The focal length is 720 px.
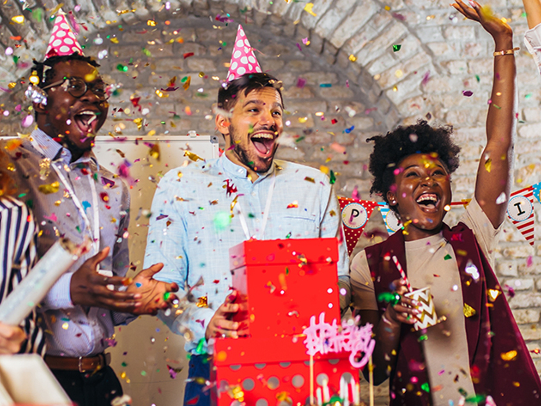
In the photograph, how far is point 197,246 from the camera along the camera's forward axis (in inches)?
91.9

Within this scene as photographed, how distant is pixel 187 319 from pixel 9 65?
2.12m

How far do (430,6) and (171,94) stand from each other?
1529 millimetres

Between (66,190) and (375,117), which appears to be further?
(375,117)

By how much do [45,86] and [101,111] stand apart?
8.0 inches

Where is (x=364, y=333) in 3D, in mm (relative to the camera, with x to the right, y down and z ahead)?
(208, 286, 1588)

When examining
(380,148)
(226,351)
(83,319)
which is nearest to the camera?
(226,351)

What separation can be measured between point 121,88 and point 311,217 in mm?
2126

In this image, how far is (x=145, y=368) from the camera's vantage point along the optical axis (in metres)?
2.96

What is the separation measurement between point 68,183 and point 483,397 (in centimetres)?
144

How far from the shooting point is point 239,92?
248 cm

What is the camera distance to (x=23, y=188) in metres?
2.20

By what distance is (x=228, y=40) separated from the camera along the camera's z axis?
4.17m

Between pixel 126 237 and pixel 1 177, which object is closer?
pixel 1 177

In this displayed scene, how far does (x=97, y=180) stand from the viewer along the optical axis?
240cm

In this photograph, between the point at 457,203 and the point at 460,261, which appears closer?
the point at 460,261

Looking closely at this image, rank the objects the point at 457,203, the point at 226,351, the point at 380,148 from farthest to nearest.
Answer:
the point at 457,203
the point at 380,148
the point at 226,351

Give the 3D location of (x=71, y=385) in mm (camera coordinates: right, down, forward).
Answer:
(-559, 516, 2126)

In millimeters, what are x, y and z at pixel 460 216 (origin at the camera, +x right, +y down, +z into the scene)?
(774, 57, 2884)

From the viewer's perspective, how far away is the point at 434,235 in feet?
7.96

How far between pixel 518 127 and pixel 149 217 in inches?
79.5

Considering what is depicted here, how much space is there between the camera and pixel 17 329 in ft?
4.49

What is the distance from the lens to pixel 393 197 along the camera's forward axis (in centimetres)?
263
